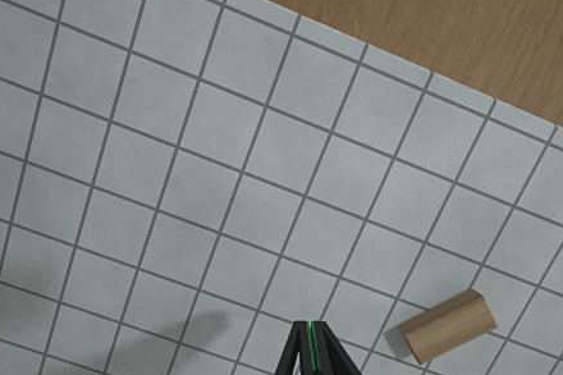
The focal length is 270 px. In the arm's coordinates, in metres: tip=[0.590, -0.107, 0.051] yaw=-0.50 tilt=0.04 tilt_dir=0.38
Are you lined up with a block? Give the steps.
Block: pixel (448, 325)
Going straight down, the gripper lands at: (298, 274)
Gap right in the image ≈ 0.077 m
Gap up in the image ≈ -0.023 m
Image right, in the arm's axes = (cos(yaw), sin(yaw)) = (cos(-0.50), sin(-0.50)) = (0.878, -0.479)
Image up, in the arm's axes = (-sin(yaw), cos(yaw)) = (0.479, 0.878)
Move = gap right · image right + gap up · image up = 0.077 · (0.878, -0.479) + (-0.023) · (0.479, 0.878) = (0.057, -0.057) m
Goal = tip + move = (0.590, -0.107) + (0.057, -0.057) = (0.647, -0.164) m
Length of the move = √(0.057² + (-0.057)²) = 0.081 m
Lined up (within 0.02 m)? 0.081 ≥ 0.02, so no
